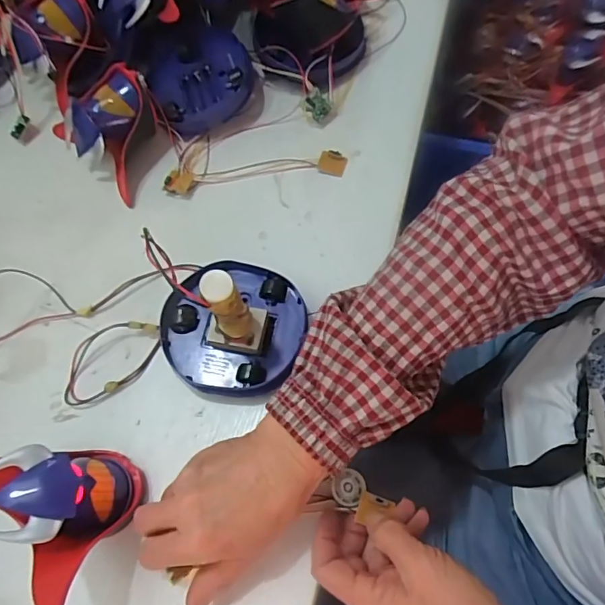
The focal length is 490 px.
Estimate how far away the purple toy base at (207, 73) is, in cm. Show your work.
Endpoints: (192, 24), (192, 137)
True size ≈ 11.2 cm
Size in pixels = 137 − 24 = 113 px
Depth = focal length × true size / size in pixels = 490 × 11.2 / 113 = 48.6 cm
